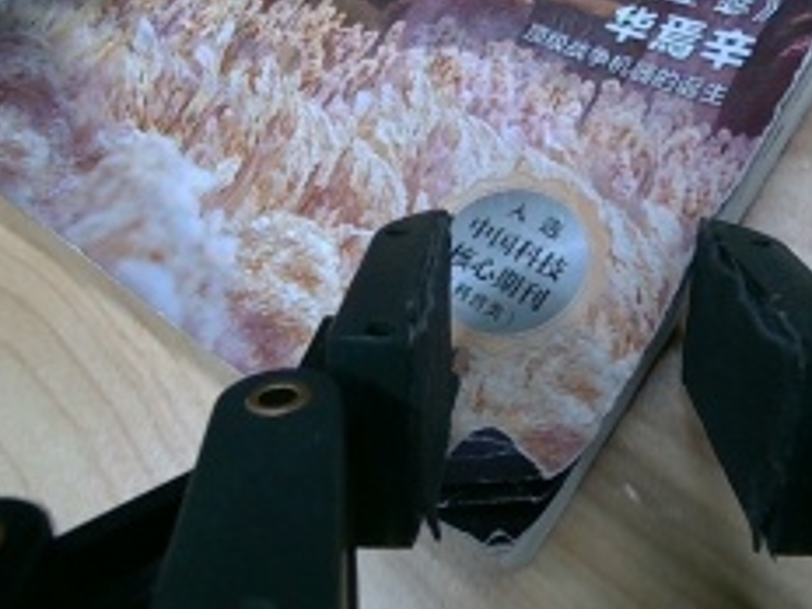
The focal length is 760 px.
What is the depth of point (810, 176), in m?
0.12
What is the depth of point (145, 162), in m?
0.14
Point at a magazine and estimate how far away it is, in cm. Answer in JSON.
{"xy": [509, 29], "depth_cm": 12.9}
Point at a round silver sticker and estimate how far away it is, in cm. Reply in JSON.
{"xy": [519, 260], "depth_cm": 10.1}
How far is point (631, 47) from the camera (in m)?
0.11
